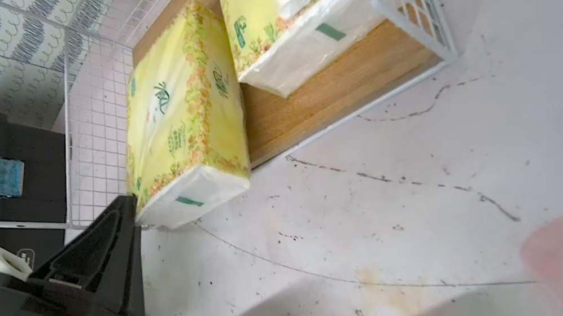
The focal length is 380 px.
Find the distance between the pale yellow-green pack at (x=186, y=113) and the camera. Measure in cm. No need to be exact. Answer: It's roughly 24 centimetres from the lens.
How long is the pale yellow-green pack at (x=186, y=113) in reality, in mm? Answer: around 136 millimetres
